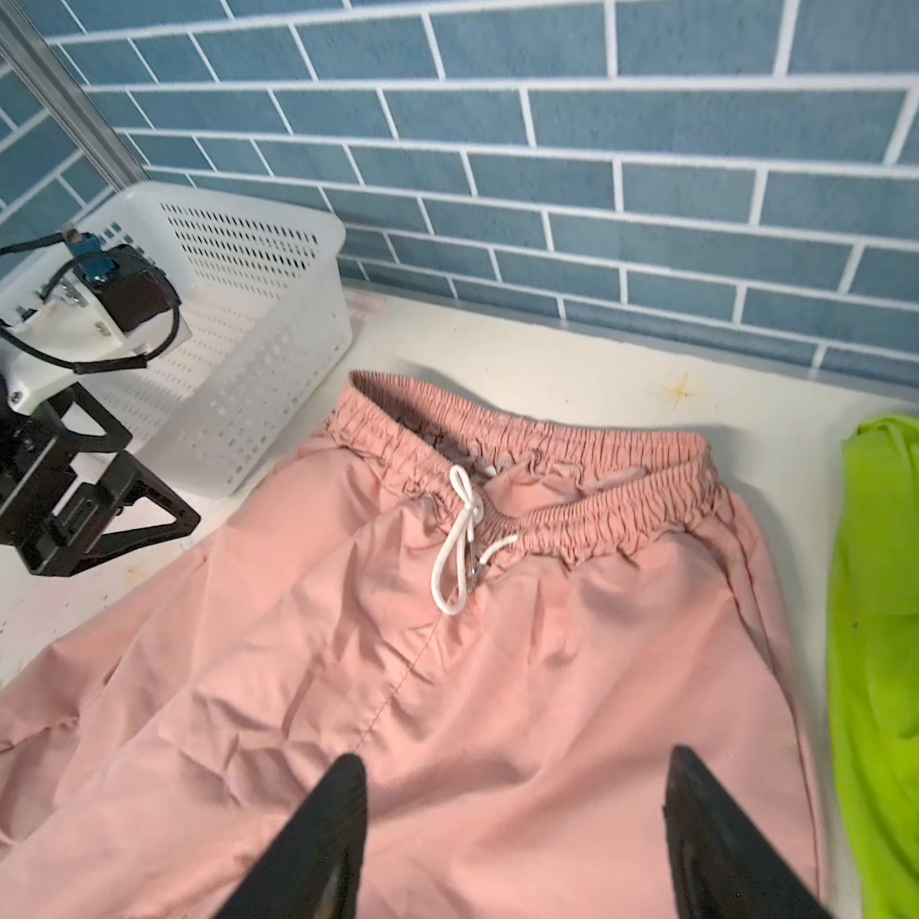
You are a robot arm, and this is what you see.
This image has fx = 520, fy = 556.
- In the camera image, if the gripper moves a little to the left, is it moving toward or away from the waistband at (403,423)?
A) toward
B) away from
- A
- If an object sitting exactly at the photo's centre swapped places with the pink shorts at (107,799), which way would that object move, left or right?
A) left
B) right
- A
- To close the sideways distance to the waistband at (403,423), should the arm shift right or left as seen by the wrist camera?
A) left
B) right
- A
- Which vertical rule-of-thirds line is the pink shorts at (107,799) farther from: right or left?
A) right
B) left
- A
